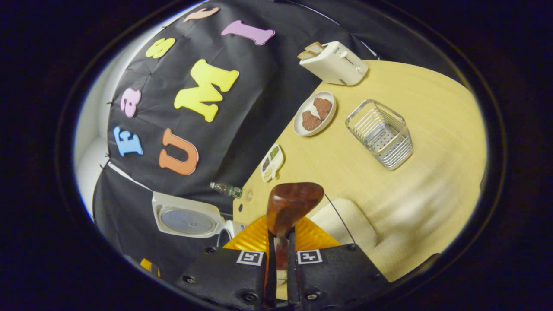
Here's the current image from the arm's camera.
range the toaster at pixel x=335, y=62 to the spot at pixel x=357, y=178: 35 centimetres
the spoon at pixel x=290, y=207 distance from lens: 7 centimetres
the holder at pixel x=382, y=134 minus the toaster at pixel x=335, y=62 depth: -4 centimetres
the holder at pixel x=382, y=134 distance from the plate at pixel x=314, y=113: 30 centimetres
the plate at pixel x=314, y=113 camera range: 49 centimetres
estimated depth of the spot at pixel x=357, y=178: 26 centimetres
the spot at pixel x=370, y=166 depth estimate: 25 centimetres
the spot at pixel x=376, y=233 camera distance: 16 centimetres
